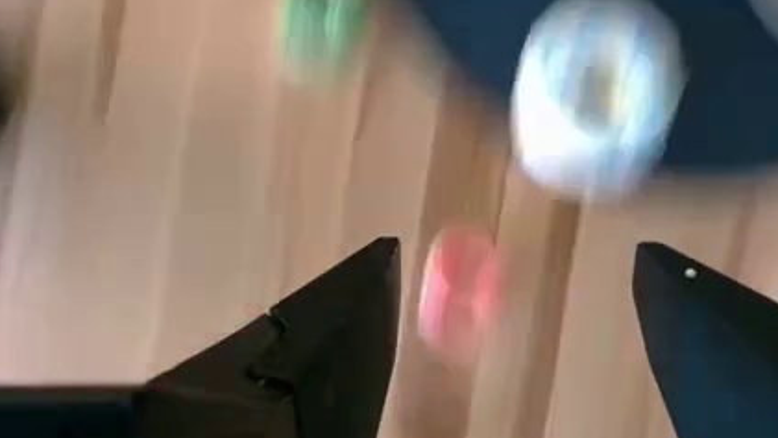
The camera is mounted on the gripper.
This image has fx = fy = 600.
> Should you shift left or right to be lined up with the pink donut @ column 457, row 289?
left
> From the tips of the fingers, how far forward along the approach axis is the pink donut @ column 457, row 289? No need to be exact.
around 8 inches
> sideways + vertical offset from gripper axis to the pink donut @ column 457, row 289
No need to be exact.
left 1 inch; down 5 inches
